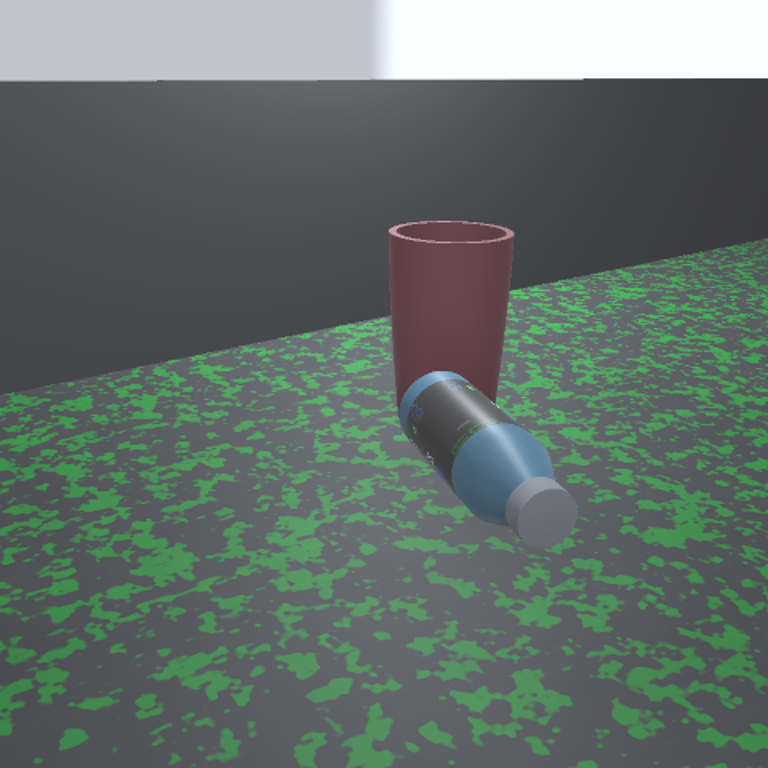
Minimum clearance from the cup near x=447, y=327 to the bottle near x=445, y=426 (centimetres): 1.6
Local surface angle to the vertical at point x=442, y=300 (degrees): 2
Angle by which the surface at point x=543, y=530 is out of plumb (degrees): 0
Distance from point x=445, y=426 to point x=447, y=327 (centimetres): 8.7
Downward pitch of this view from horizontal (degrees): 19
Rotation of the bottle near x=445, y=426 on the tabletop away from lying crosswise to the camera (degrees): 73
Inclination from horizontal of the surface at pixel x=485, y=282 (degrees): 88
